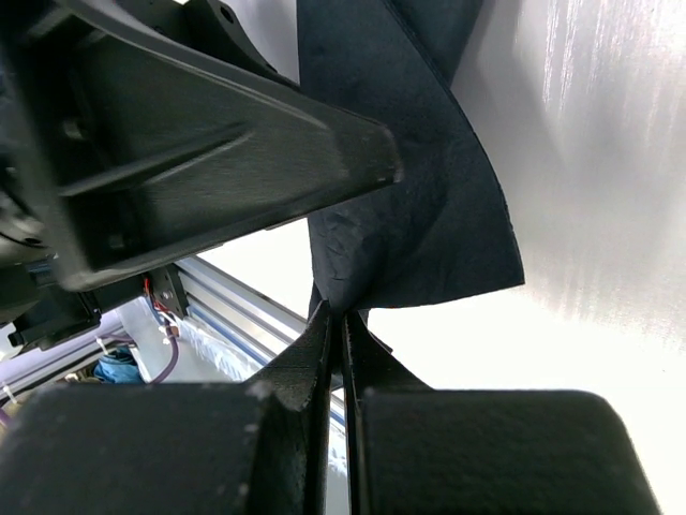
Q: is the surface at (148, 153) closer than 9.7 in to the camera
A: Yep
Q: What distance is the surface at (147, 496) from the camera at? Reply in plain English.
A: It's about 1.1 in away.
Q: Of the surface at (573, 69) and the surface at (112, 367), is the latter farther from the camera?
A: Yep
